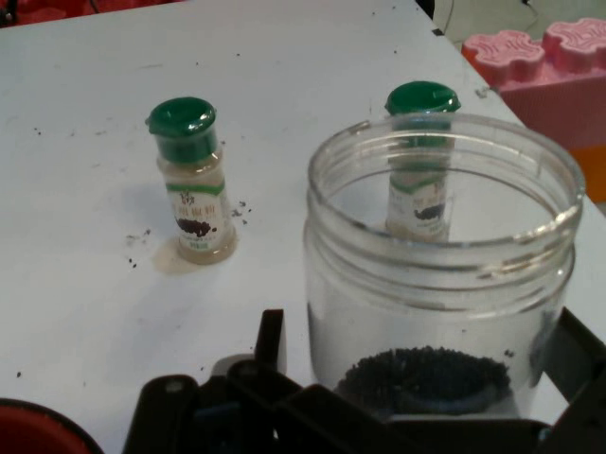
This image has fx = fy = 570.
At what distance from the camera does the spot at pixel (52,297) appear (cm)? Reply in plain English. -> The camera is separated from the spot at pixel (52,297) by 36.2cm.
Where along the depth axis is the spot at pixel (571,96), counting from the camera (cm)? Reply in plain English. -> The distance between the lens and the spot at pixel (571,96) is 98.0cm.
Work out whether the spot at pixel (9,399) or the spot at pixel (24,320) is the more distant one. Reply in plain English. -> In this photo, of the spot at pixel (9,399) and the spot at pixel (24,320), the more distant one is the spot at pixel (24,320).
